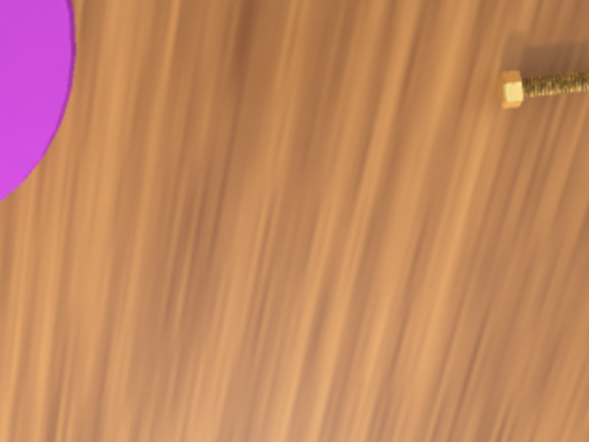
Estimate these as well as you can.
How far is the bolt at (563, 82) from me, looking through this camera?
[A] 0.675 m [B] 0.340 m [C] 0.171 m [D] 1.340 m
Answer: C
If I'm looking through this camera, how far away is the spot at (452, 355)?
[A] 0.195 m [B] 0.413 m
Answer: A
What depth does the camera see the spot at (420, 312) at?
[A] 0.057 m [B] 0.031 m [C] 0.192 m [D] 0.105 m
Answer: C
